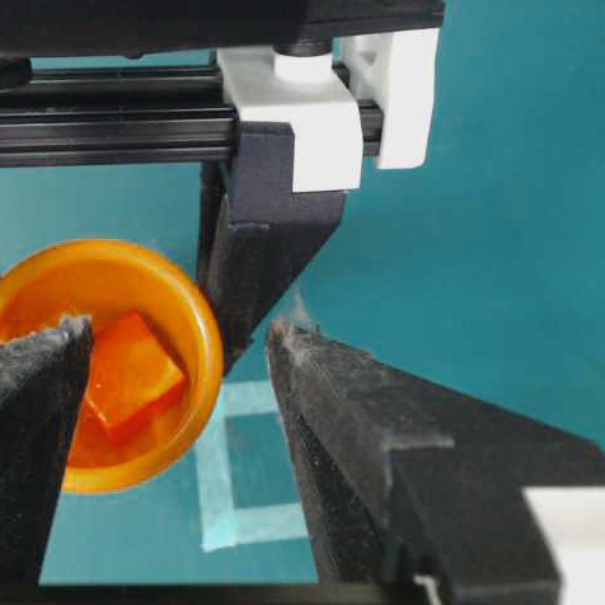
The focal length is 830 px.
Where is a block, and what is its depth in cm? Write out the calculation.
Position in the image: (132, 374)
Opposite edges: (88, 405), (163, 349)
Size in the image = √((163 - 88)² + (405 - 349)²) = 94 px
True size ≈ 2.0 cm
Depth = focal length · true size / size in the image = 830 · 2.0 / 94 = 17.7 cm
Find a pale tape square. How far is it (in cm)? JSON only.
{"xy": [256, 464], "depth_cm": 28.4}
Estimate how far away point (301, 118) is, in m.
0.138
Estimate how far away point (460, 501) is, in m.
0.079
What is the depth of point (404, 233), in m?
0.310
